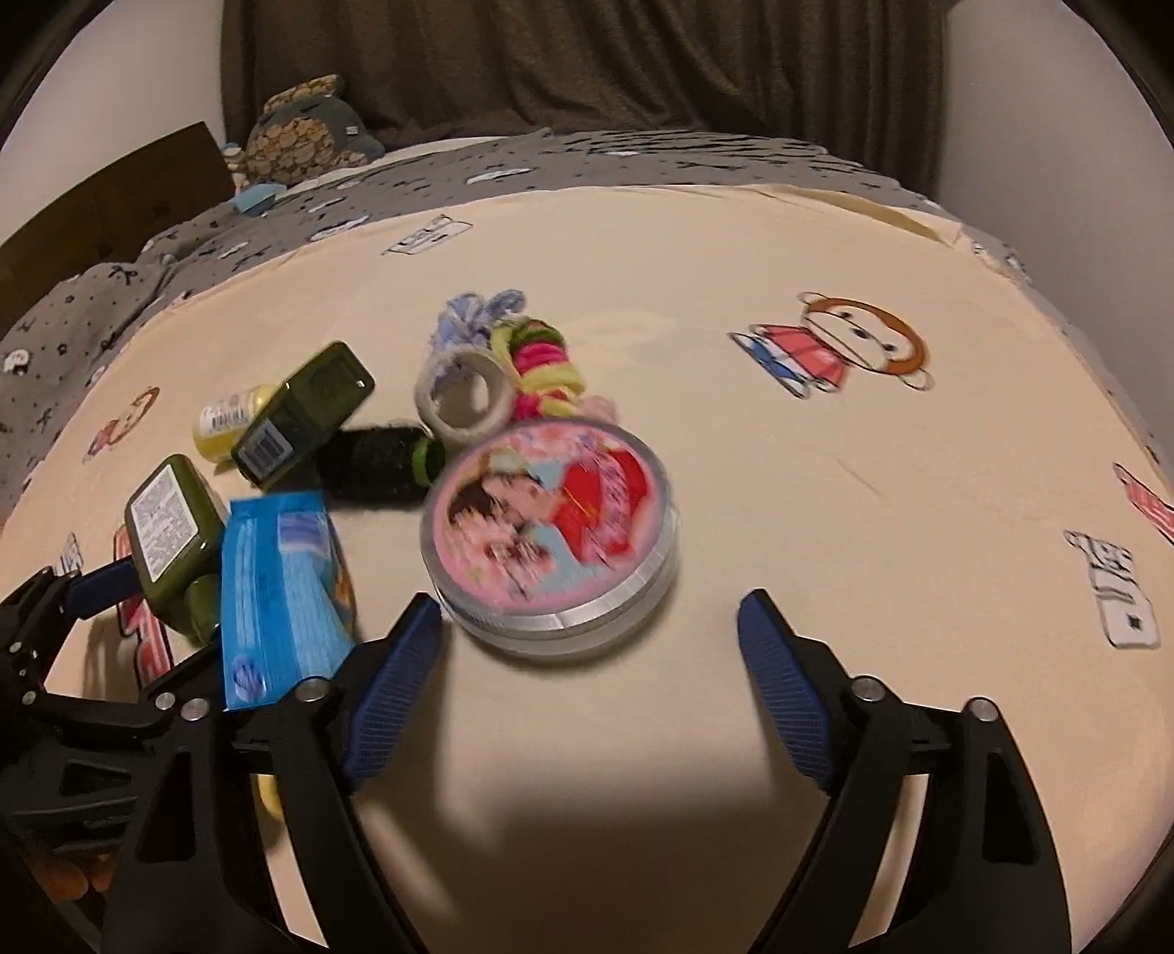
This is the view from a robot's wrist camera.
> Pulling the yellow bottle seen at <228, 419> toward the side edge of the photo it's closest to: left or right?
Left.
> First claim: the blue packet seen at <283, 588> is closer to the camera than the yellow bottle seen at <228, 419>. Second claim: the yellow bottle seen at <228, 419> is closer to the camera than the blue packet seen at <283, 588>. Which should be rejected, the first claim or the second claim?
The second claim.
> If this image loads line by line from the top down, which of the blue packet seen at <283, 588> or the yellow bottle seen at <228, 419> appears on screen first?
The yellow bottle.
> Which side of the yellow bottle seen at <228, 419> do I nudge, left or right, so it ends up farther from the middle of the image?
Right.
